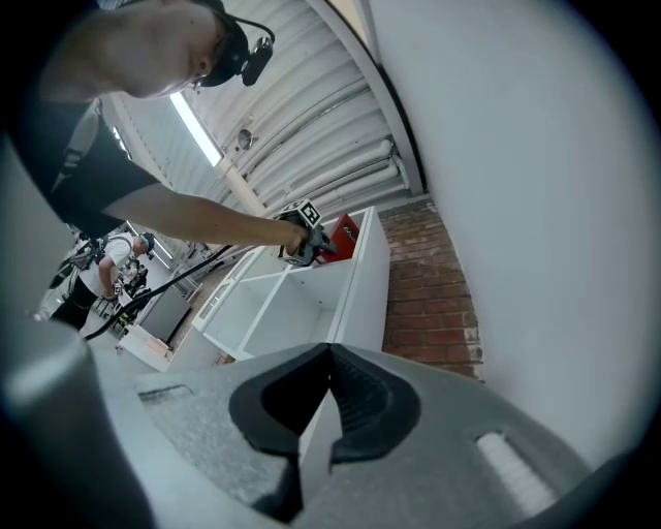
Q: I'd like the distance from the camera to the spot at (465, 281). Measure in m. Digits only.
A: 0.49
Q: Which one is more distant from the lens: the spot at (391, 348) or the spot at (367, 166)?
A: spot at (367, 166)
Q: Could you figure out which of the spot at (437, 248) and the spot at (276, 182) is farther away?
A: spot at (276, 182)
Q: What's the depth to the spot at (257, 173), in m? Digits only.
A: 1.73
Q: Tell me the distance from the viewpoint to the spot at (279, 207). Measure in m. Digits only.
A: 1.51
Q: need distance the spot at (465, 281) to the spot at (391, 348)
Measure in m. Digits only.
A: 0.38
